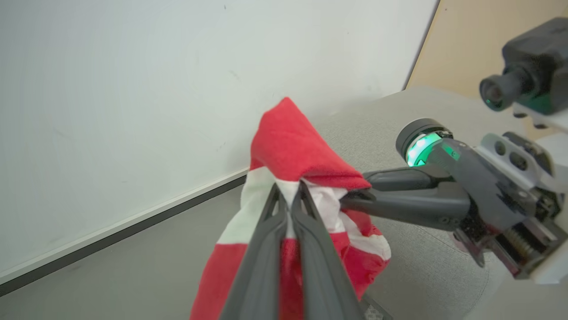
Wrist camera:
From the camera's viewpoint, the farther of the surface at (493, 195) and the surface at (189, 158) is the surface at (189, 158).
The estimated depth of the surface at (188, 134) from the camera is 63.0 cm.
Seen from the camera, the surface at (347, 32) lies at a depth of 83.3 cm.
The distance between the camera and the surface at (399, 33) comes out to 106.9 cm.
